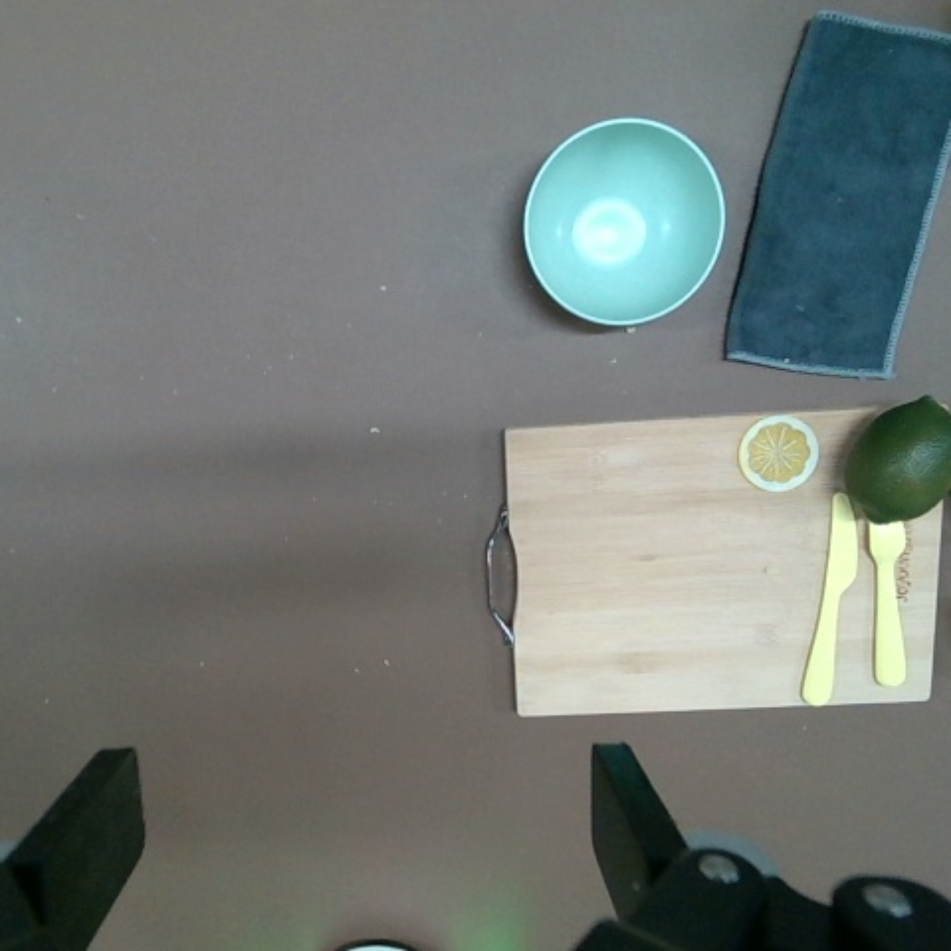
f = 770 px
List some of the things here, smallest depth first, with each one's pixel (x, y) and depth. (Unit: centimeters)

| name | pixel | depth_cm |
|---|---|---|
| teal bowl | [623, 224] | 55.3 |
| lemon slice | [777, 452] | 57.7 |
| yellow knife | [843, 545] | 58.7 |
| wooden cutting board | [652, 575] | 60.2 |

